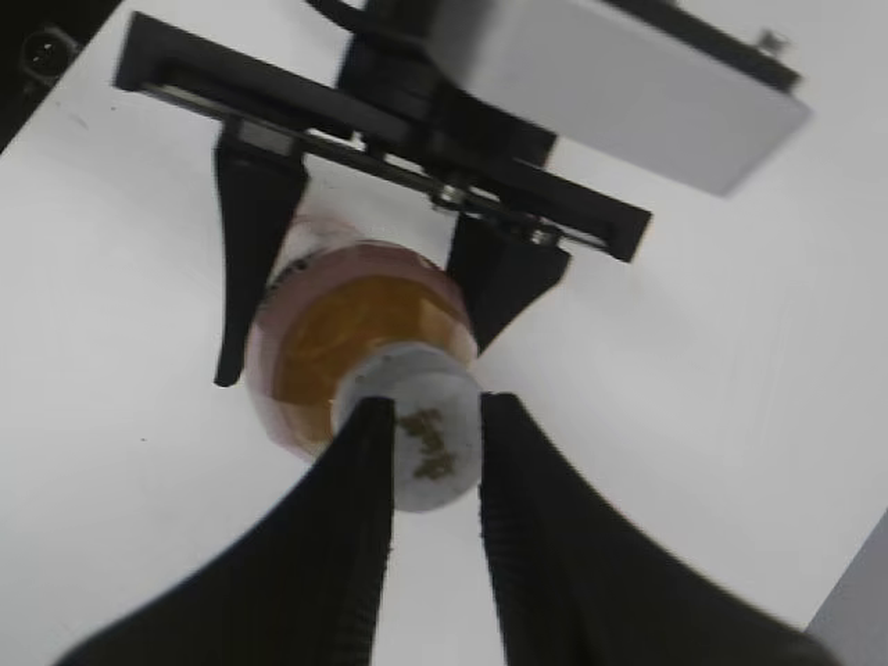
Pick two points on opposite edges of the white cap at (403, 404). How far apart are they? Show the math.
Real size ~ 3.0 cm
Edge pixels: (367, 358), (470, 487)
Size in pixels = sqrt((470 - 367)**2 + (487 - 358)**2) = 165 px
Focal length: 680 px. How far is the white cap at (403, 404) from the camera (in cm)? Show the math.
Depth = focal length * real size / size in pixels = 680 * 3.0 / 165 = 12.4 cm
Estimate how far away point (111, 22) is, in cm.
29.3
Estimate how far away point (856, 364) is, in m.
0.445
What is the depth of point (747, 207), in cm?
40.3
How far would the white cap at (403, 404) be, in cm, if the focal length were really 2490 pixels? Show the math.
Depth = focal length * real size / size in pixels = 2490 * 3.0 / 165 = 45.3 cm
